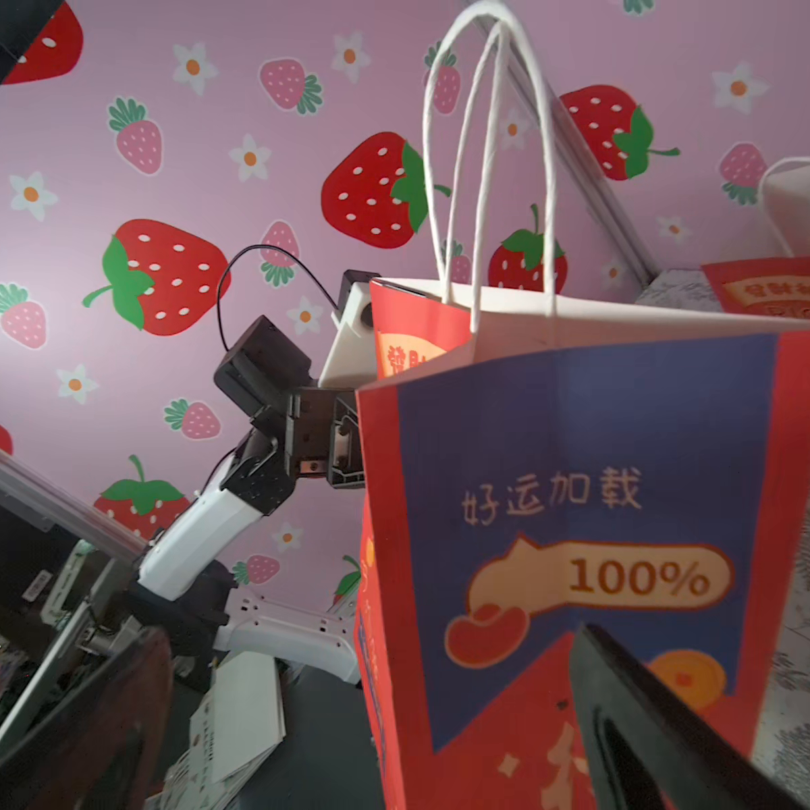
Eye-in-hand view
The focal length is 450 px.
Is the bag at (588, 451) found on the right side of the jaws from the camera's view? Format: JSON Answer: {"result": true}
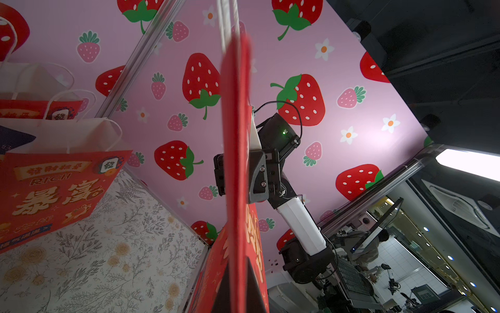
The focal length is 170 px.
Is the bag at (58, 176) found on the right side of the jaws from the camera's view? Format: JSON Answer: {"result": false}
